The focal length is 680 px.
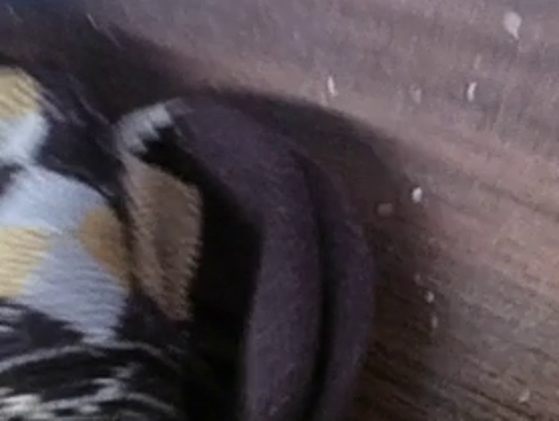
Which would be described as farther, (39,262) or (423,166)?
(423,166)

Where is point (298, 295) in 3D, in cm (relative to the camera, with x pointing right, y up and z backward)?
(0.3, -1.2, -10.0)

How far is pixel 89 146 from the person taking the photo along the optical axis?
0.104 m

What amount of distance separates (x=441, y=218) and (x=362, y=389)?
3.0 centimetres

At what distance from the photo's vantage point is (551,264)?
0.102 m

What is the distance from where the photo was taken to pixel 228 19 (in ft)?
0.429

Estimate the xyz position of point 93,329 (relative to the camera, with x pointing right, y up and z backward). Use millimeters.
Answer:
(-22, -15, -81)

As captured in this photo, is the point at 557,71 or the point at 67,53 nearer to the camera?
the point at 557,71

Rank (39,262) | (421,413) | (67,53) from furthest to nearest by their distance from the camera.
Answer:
(67,53)
(421,413)
(39,262)

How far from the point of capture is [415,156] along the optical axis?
11.3cm

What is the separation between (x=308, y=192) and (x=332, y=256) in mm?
11

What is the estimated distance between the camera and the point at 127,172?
110 mm

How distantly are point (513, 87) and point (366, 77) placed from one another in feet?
0.085

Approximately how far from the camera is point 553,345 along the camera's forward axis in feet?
0.326

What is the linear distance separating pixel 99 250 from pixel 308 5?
6.3cm

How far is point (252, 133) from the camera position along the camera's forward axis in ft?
0.378

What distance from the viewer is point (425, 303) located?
0.108m

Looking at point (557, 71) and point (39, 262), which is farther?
point (557, 71)

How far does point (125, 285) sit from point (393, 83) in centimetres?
5.8

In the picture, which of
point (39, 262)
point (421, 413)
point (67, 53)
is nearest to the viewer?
point (39, 262)

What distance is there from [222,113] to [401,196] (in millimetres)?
34

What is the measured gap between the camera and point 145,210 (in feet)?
0.354

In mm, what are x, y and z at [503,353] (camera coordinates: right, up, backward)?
(35, -22, -102)
